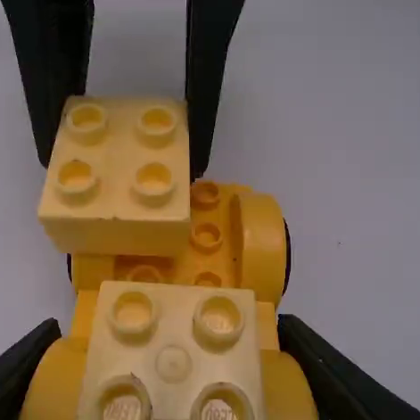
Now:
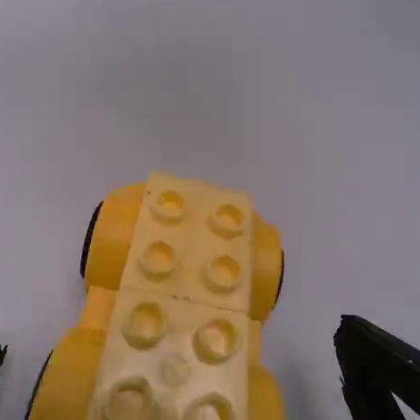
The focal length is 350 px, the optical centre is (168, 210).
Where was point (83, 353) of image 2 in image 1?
moved
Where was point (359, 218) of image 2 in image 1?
[275, 177]
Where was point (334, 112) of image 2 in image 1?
[253, 80]
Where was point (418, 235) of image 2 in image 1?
[339, 187]
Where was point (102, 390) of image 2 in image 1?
moved
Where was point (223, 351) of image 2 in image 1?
moved
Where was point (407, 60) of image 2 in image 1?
[333, 22]
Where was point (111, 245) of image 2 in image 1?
moved
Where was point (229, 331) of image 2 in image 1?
moved
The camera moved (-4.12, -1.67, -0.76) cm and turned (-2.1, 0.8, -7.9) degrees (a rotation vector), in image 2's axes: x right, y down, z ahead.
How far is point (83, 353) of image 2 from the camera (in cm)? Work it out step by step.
Match in image 1: it moved, so can't triangulate
Depth ≈ 7.9 cm
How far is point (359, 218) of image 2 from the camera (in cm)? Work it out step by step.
Match in image 1: (275, 177)
Lens distortion: small
With the camera's turn undone = (275, 177) rotated by (2.1, -0.8, 7.9) degrees = (274, 179)
Disparity in x = 274 - 359 = -85 px
Pixels from centre = 274 - 168 = 106 px
Depth = (focal length × move right - pixels from centre × move ahead) / disparity = (350 × (-4.12) - 106 × (-0.76)) / (-85) = (-1442 - (-80.56)) / (-85) = -1361.44 / (-85) = 16.0 cm
